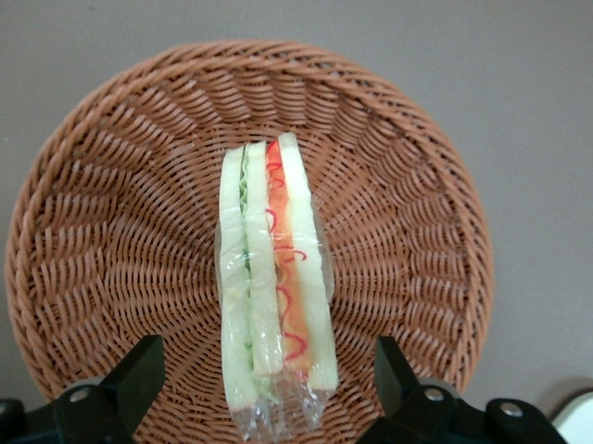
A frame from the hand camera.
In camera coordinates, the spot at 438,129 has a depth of twenty centimetres.
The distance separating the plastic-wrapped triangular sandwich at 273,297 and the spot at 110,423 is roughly eight centimetres.
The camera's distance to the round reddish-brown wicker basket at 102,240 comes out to twenty-five centimetres.
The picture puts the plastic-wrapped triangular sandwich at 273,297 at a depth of sixteen centimetres.
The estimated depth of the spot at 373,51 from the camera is twenty-five centimetres.
